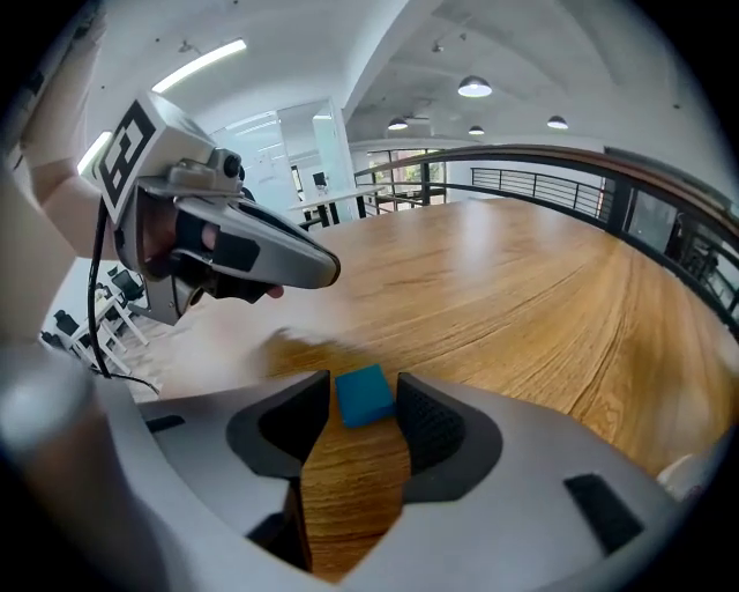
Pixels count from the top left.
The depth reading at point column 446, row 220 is 38 cm.
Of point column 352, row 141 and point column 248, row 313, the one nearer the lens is point column 248, row 313.
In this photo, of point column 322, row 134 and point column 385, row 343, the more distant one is point column 322, row 134.
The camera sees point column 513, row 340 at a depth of 11 cm.
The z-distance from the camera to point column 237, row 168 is 11 cm.
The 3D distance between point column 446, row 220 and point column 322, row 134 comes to 368 cm.
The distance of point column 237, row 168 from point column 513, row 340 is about 27 cm.
